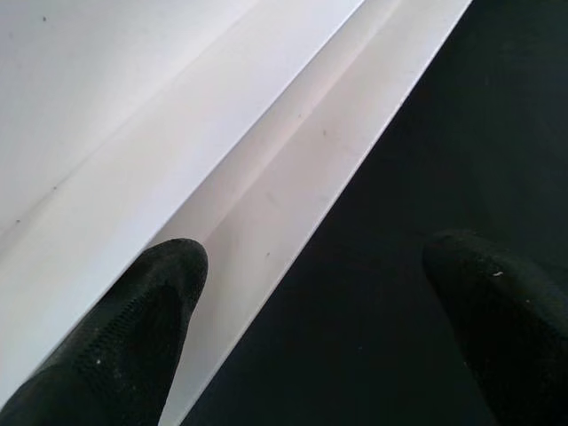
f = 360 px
1. Is it more than 10 inches from the camera to the point at (254, 251)? Return a boolean.
false
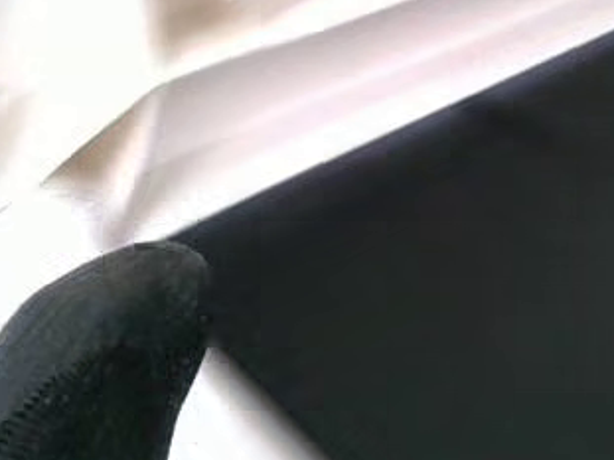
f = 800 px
2. Is it more than 5 inches from the camera to the point at (184, 334)? Return a boolean.
false
